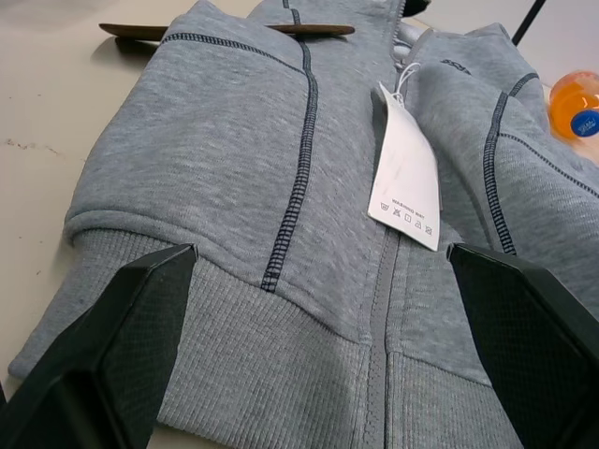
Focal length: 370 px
### What's the camera's distance to point (x=491, y=314)?
It's about 8 cm away.

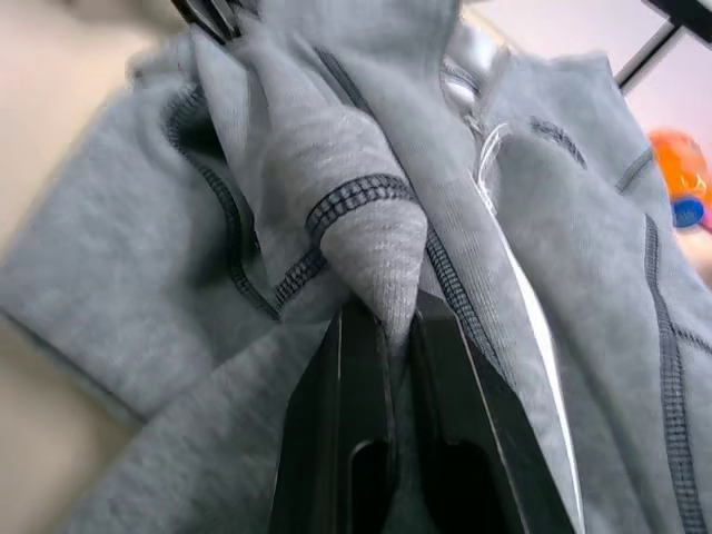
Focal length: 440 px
### What's the camera's distance to point (x=72, y=415)?
It's about 9 cm away.

